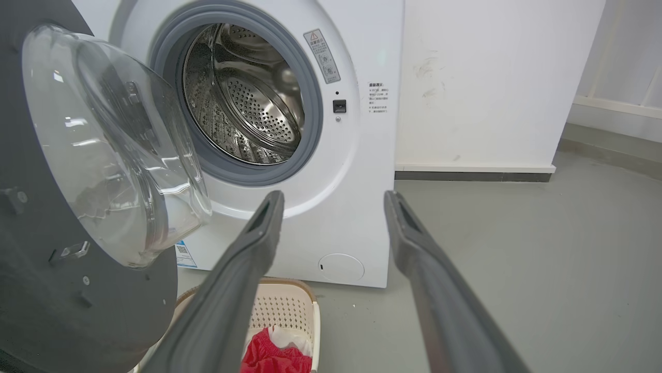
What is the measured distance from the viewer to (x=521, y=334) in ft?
1.797

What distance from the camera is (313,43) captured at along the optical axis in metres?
0.399

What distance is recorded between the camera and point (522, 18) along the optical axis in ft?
2.547

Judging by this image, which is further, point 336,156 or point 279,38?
point 336,156

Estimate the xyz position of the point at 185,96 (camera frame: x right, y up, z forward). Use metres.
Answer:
(-0.318, 0.196, 0.566)

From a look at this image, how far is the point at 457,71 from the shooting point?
2.897ft

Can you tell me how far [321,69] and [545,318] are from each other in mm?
731

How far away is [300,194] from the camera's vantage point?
1.815ft

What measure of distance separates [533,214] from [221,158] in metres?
1.018

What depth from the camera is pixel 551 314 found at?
1.890 feet

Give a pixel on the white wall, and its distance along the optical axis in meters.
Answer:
(491, 78), 0.876 meters

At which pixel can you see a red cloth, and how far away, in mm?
[272,354], 490 mm

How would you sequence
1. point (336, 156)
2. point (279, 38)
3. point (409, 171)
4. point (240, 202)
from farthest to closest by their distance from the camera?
point (409, 171), point (240, 202), point (336, 156), point (279, 38)

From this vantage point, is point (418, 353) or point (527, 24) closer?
point (418, 353)

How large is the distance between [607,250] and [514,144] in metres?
0.448

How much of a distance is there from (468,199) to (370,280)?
1.904 ft

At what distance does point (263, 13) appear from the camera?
1.287ft

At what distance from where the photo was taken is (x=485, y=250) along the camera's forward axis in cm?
75.9

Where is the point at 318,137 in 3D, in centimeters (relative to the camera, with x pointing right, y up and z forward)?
(-2.0, 8.8, 48.4)
